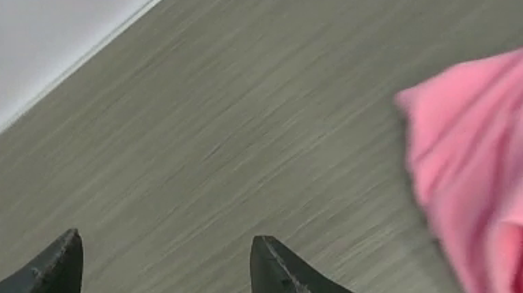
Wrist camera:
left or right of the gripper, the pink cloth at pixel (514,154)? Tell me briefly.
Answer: Right, as far as I can tell.
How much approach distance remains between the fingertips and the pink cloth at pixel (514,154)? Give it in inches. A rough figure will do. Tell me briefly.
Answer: Estimated 6 inches.
